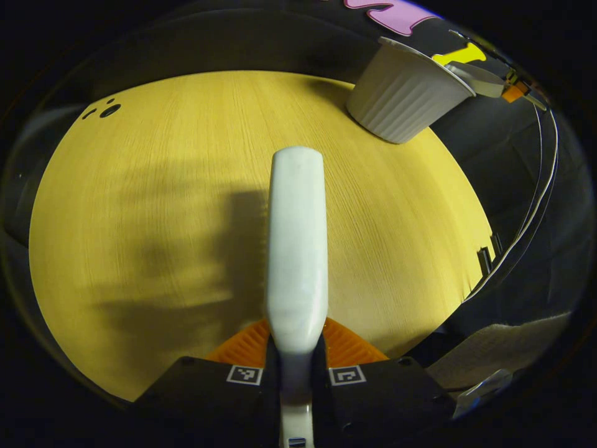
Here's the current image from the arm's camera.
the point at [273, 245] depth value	11cm.
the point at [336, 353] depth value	9cm.
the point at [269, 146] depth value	25cm.
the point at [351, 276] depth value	22cm.
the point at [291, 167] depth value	12cm.
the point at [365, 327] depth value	20cm.
